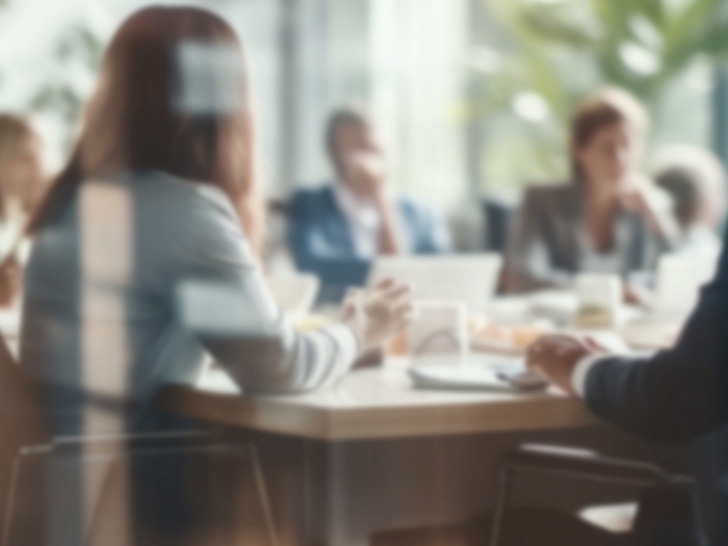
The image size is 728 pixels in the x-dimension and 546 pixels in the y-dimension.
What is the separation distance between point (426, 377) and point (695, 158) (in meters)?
1.19

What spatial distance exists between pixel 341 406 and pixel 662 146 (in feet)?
6.67

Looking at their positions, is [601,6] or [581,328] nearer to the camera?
[581,328]

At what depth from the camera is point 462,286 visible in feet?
8.52

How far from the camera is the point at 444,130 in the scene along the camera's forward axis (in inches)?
101

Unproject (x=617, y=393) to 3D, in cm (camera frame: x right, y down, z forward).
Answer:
(33, 15, 199)

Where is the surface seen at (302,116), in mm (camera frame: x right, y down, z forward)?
(-85, -219, 2171)

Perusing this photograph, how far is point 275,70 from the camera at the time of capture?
2137 mm

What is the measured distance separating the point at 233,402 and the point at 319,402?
0.15m

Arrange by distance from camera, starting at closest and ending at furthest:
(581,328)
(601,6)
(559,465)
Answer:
(559,465), (581,328), (601,6)

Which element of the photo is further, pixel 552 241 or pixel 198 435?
pixel 552 241

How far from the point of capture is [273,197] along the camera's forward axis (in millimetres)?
2223

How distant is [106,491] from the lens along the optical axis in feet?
7.16

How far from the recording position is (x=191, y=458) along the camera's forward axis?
2193mm

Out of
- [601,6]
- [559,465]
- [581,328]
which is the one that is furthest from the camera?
[601,6]

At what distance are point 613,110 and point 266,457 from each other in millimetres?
2242

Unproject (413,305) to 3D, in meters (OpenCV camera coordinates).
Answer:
(0.08, 0.05, 2.37)

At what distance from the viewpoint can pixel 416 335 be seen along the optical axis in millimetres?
2389

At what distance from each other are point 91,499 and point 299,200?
1.75 feet

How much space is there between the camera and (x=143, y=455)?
7.16 feet

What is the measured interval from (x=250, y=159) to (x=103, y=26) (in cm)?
28

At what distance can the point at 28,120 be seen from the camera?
2.09 metres

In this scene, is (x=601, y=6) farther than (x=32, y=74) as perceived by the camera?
Yes
